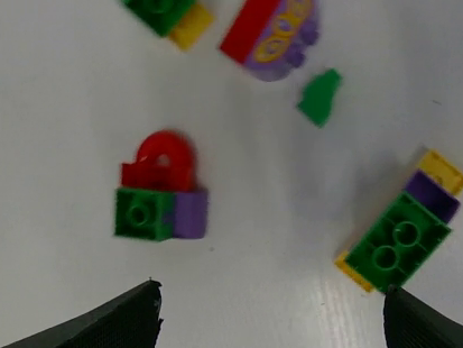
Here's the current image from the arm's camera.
In the robot's view, is the green lego located at (x=405, y=237) narrower than 2 inches?
Answer:
Yes
If the green lego located at (x=405, y=237) were slid to the yellow lego located at (x=435, y=164), which way would it move in the image, down or up?
Answer:
Up
